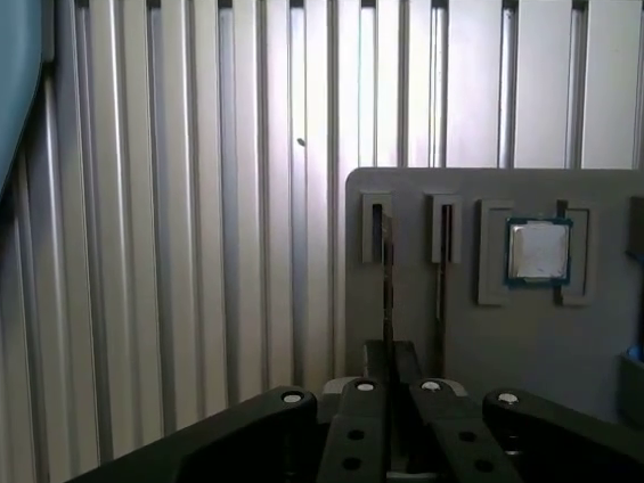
Say the processor chip at (540,252) is blown rightward. Does it drift toward the middle or the edge of the image? Return JSON.
Answer:
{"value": "the edge"}
Does the processor chip at (540,252) appear somewhere other than left of the photo's centre? Return JSON.
Answer:
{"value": "yes"}
Which half of the frame is the better place to drop a tool that must not touch the part of the grey holder at (526,352), right or left? Return JSON.
Answer:
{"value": "left"}
Suppose the image is cut down the middle and the two halves trade places. Would the part of the grey holder at (526,352) then sit in the left-hand half? Return JSON.
Answer:
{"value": "yes"}
